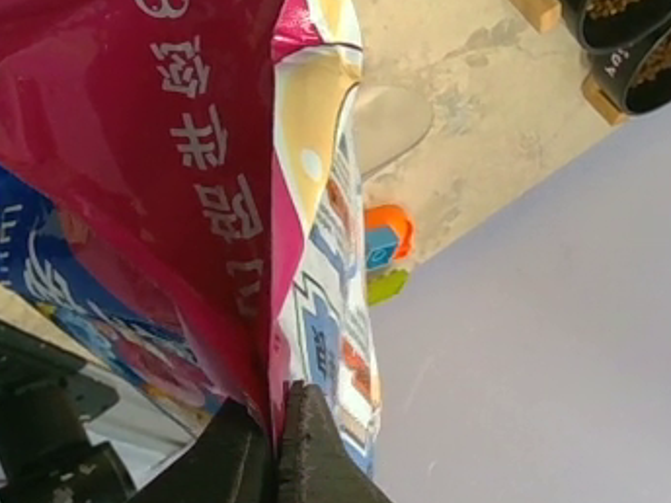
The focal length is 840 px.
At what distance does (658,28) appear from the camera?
60.5 cm

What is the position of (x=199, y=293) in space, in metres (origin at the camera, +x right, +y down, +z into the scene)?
(-0.024, 0.007, 0.148)

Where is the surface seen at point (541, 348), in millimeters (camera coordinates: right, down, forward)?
(201, 95, 824)

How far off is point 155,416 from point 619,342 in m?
0.45

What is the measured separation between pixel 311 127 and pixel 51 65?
5.2 centimetres

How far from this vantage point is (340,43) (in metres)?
0.16

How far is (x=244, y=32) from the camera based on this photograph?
0.494 feet

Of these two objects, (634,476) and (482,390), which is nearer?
(634,476)

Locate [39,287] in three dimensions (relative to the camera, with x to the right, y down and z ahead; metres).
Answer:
(-0.064, 0.008, 0.179)

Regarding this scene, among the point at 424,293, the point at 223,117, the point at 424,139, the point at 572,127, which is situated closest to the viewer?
the point at 223,117

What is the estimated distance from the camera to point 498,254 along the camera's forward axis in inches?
34.13

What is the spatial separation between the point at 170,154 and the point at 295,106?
0.03 m

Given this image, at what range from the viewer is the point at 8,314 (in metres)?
0.55

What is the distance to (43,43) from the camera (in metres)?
0.16

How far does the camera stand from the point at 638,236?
0.84 meters

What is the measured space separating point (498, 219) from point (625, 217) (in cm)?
12.6

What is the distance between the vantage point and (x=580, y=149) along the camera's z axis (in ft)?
2.79

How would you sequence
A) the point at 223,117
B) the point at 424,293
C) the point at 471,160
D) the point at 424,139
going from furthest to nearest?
the point at 424,293 > the point at 471,160 > the point at 424,139 > the point at 223,117

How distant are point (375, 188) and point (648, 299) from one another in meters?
0.32

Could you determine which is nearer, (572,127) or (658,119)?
(572,127)

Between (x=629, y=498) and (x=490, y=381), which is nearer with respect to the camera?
(x=629, y=498)

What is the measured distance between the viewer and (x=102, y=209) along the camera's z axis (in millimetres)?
152
